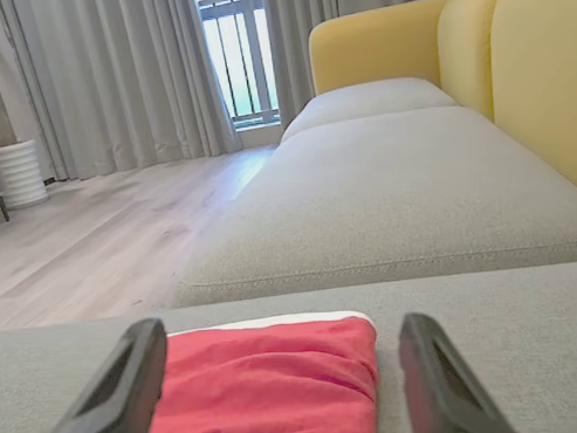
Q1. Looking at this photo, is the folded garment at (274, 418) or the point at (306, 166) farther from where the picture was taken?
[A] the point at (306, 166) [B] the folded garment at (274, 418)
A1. [A]

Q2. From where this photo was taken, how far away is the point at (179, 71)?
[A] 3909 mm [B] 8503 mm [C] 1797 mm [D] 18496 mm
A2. [A]

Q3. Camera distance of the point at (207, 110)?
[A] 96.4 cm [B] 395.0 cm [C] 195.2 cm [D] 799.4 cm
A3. [B]

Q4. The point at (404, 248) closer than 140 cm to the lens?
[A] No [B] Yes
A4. [B]

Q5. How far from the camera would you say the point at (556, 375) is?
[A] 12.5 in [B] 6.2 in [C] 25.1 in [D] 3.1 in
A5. [A]

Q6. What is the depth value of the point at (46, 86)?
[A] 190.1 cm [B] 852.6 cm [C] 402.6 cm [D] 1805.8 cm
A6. [C]

